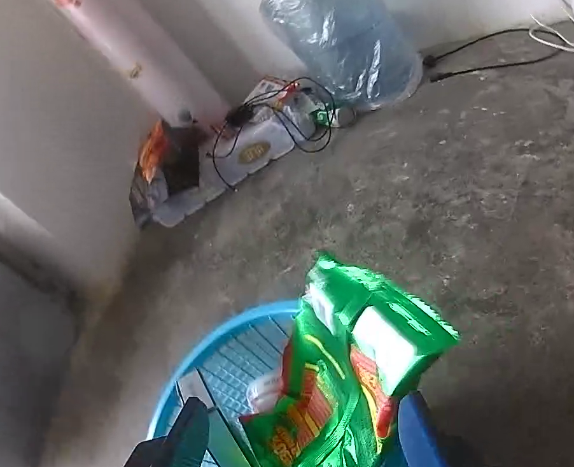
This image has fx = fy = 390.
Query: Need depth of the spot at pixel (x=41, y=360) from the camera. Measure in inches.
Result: 37.9 in
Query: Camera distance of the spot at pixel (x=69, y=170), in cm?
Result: 109.1 cm
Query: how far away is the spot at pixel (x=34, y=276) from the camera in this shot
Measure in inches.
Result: 42.9 in
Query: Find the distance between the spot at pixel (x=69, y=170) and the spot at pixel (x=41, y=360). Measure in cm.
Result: 58.7 cm
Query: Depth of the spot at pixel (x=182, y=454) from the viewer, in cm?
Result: 9.1 cm
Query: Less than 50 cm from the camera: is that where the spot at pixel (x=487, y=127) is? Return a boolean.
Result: false
